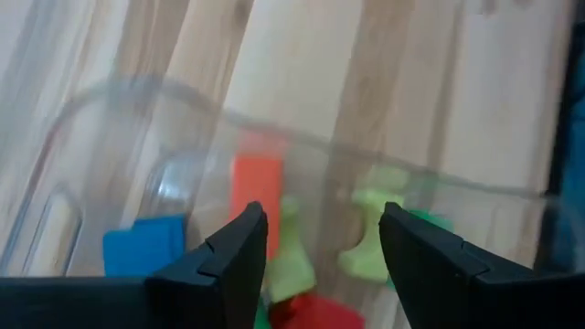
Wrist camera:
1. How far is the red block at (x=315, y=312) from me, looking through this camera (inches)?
roughly 7.5in
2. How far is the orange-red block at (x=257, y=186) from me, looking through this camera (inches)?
roughly 7.7in
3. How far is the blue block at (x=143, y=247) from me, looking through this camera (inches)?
roughly 7.1in
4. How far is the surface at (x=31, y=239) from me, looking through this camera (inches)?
roughly 7.2in
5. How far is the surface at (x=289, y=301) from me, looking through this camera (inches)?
roughly 7.4in
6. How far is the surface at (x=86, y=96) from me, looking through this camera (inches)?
roughly 7.7in
